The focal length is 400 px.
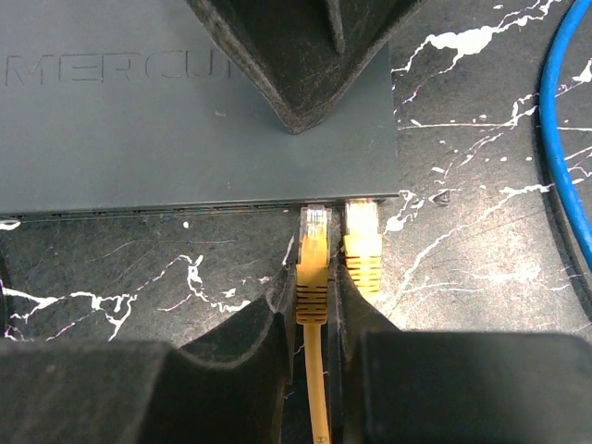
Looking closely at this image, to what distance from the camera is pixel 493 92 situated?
0.526 feet

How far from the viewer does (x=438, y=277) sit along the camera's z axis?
152 mm

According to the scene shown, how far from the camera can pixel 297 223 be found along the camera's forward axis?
0.159 metres

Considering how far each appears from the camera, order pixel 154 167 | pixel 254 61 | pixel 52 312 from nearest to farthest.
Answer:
pixel 254 61
pixel 154 167
pixel 52 312

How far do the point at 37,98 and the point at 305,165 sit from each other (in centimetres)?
9.4

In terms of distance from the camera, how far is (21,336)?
0.160m

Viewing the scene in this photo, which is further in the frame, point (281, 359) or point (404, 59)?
point (404, 59)

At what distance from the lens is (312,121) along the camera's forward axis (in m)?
0.131

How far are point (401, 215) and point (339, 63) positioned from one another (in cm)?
7.0

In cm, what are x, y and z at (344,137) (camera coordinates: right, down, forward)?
(1.7, -2.9, 13.7)

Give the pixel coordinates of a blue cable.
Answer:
(579,231)

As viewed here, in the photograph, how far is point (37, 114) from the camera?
5.67 inches

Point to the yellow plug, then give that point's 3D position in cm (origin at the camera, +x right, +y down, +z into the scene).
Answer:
[314,242], at (0.7, 0.8, 14.7)

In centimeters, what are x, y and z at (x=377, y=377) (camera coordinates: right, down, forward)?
(0.7, 1.3, 3.2)

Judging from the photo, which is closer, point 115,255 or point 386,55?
point 386,55

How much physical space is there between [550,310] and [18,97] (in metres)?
0.209

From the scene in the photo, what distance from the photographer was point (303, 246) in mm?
147

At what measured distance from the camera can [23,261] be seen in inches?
6.47

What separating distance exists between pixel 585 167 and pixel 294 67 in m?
0.130
